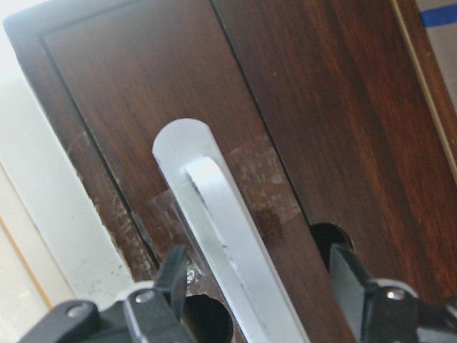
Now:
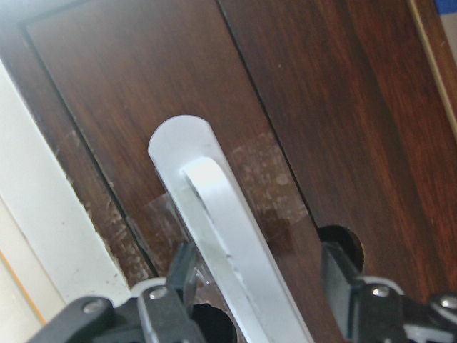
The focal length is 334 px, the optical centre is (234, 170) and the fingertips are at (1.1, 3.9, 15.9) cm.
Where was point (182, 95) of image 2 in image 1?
[184, 100]
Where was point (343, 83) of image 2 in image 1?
[335, 91]
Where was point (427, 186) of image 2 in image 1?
[414, 187]
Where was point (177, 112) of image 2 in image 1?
[179, 115]
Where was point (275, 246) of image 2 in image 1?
[269, 242]
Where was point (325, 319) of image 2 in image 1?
[316, 311]
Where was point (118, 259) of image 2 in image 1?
[123, 251]
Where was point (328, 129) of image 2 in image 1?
[320, 133]
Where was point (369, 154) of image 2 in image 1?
[359, 157]
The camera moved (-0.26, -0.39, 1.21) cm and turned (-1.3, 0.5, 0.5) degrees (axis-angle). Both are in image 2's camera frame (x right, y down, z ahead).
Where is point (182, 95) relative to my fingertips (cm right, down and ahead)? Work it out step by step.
Same point in image 1: (184, 100)
Lens distortion: small
Without the rotation = (184, 100) rotated by (1.3, -0.5, -0.5) degrees = (180, 92)
Parallax in y = 92 − 95 = -3 px, too small to triangulate
Depth ≈ 15.0 cm
Right of the camera = (x − centre x) × depth ÷ focal length = (182 − 234) × 15.0 ÷ 334 = -2.3 cm
Down from the camera = (y − centre y) × depth ÷ focal length = (95 − 170) × 15.0 ÷ 334 = -3.4 cm
From the fingertips = (right, down, depth) − fingertips = (-2.3, -3.4, 15.0) − (1.1, 3.9, 15.9) = (-3.4, -7.3, -0.9) cm
Between the fingers? no
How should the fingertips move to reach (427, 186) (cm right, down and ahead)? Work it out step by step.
Same point in image 1: (414, 187)
Lens distortion: small
Without the rotation = (414, 187) rotated by (1.3, -0.5, -0.5) degrees = (410, 178)
Parallax in x = 410 − 427 = -17 px
Pixels from centre = 410 − 234 = 176 px
Depth = (focal length × move right − pixels from centre × move ahead) ÷ parallax = (334 × (-0.26) − 176 × 1.21) ÷ (-17) = (-86.84 − 212.96) ÷ (-17) = -299.8 ÷ (-17) = 17.6 cm
Right of the camera = (x − centre x) × depth ÷ focal length = (427 − 234) × 17.6 ÷ 334 = 10.2 cm
Down from the camera = (y − centre y) × depth ÷ focal length = (186 − 170) × 17.6 ÷ 334 = 0.8 cm
From the fingertips = (right, down, depth) − fingertips = (10.2, 0.8, 17.6) − (1.1, 3.9, 15.9) = (9.1, -3.1, 1.7) cm
Between the fingers? no
